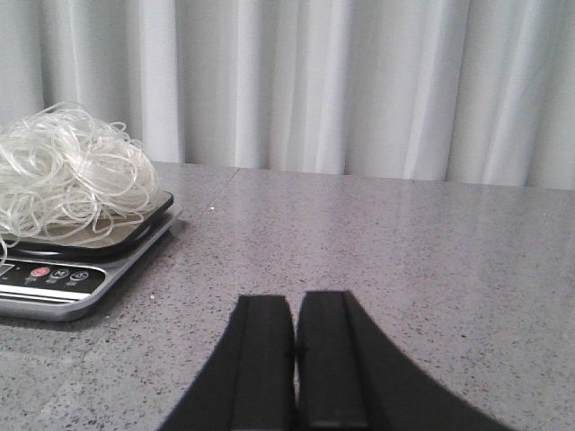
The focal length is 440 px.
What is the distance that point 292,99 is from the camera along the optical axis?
28.18 inches

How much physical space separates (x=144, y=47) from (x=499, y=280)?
1.988 feet

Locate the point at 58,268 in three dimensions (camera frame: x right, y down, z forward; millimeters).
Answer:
(-165, 47, 326)

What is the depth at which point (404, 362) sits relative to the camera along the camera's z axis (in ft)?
0.25

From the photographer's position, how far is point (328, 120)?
0.71 meters

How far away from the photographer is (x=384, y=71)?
2.243 ft

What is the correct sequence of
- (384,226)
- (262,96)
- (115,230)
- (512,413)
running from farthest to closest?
(262,96)
(384,226)
(115,230)
(512,413)

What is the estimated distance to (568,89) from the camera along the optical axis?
0.65 m

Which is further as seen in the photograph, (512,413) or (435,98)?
(435,98)

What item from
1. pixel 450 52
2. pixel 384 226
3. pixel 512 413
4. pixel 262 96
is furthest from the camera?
pixel 262 96

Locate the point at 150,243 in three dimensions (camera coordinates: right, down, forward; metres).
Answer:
(-0.115, 0.033, 0.380)

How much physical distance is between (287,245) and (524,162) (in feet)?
1.48

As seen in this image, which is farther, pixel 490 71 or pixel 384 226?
pixel 490 71

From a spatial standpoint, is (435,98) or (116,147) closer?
(116,147)

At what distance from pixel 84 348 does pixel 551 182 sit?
27.59 inches

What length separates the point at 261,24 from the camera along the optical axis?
2.211ft

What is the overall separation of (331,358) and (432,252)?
382 mm

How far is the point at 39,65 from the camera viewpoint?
73.2 cm

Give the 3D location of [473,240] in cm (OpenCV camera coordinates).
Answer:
(20.2, 3.8, 47.7)

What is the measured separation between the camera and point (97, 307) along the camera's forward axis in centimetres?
31.8

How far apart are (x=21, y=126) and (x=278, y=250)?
258 mm

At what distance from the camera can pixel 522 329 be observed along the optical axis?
318mm

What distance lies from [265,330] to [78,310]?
0.801 feet
